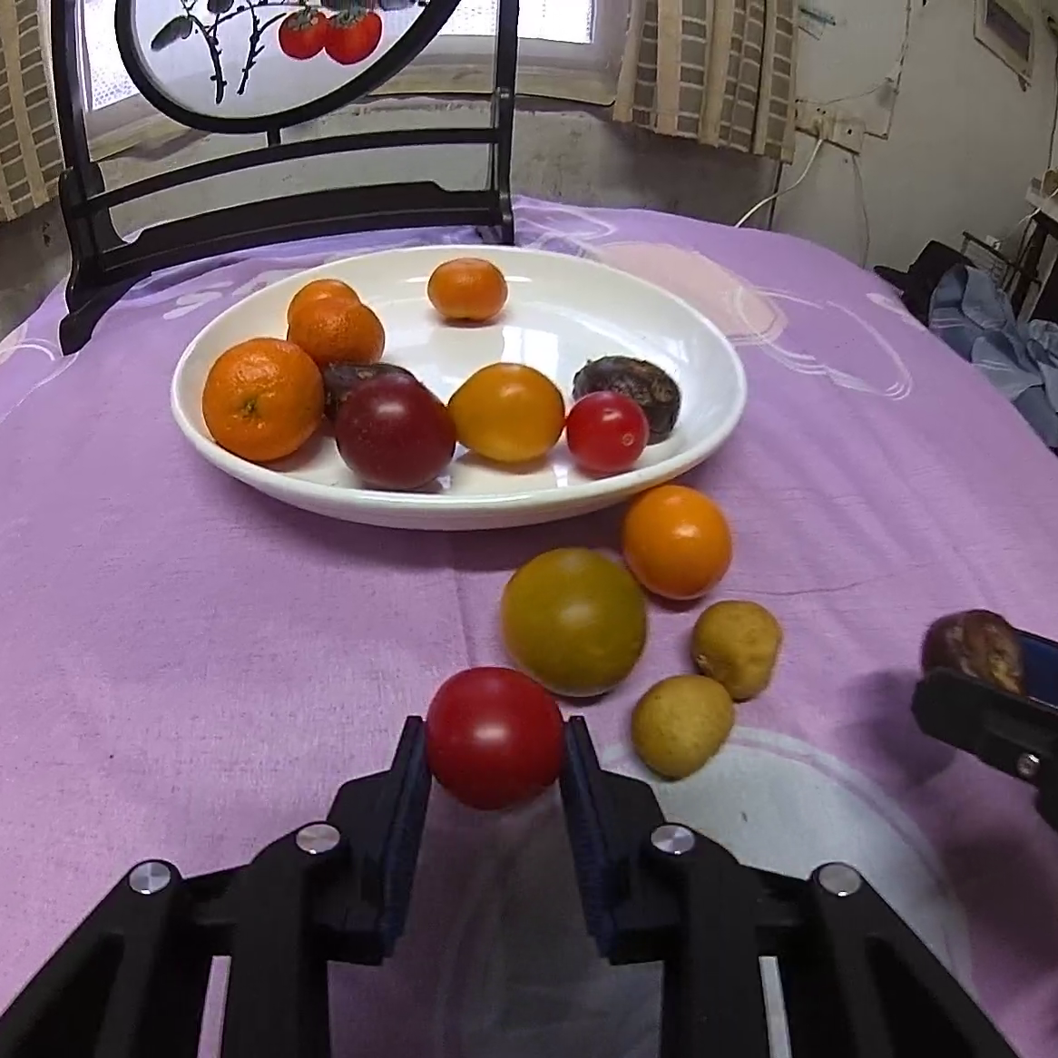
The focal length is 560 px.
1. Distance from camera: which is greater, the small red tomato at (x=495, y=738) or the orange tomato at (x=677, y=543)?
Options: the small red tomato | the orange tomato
the orange tomato
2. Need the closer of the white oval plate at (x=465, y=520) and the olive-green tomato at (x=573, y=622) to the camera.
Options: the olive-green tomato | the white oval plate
the olive-green tomato
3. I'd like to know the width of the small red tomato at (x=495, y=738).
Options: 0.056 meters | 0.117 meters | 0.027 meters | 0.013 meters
0.027 meters
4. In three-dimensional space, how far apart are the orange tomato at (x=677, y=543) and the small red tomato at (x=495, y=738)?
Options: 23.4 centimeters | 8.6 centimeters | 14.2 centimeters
8.6 centimeters
